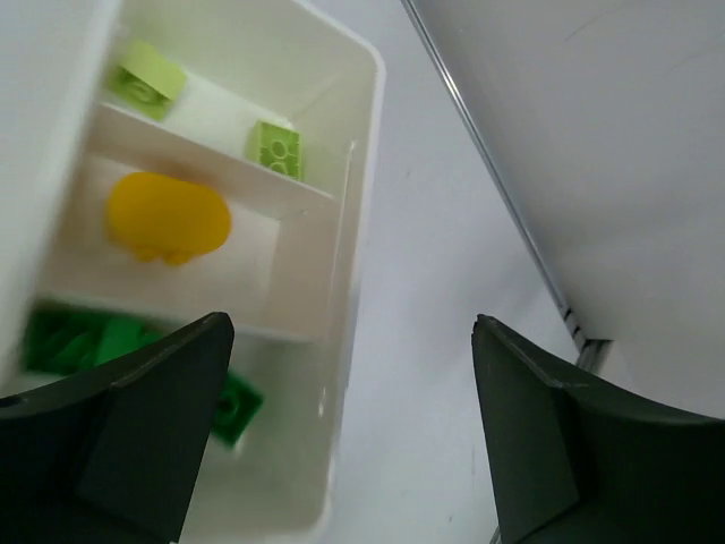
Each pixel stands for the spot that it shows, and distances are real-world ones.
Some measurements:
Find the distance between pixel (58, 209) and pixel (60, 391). Going straight from pixel (58, 209) to pixel (60, 391) covers 4.1 inches.
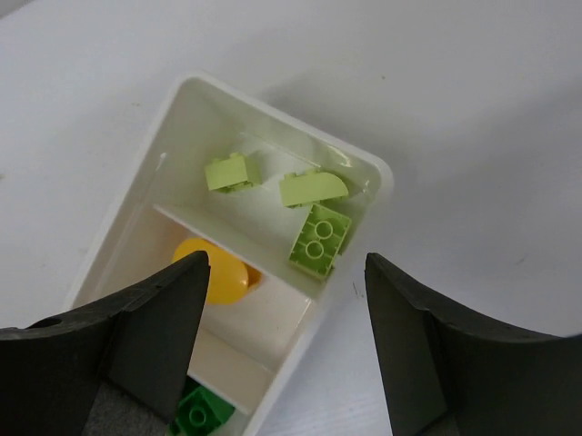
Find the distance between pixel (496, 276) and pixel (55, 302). Going straight from pixel (496, 276) to pixel (55, 302) covers 15.1 inches.
